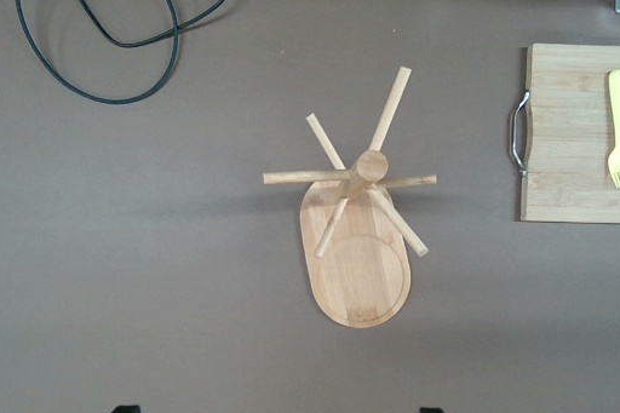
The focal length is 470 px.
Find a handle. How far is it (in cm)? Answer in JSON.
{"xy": [615, 76], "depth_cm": 62.6}
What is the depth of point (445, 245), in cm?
65.8
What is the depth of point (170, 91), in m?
0.643
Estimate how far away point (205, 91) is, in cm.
64.4
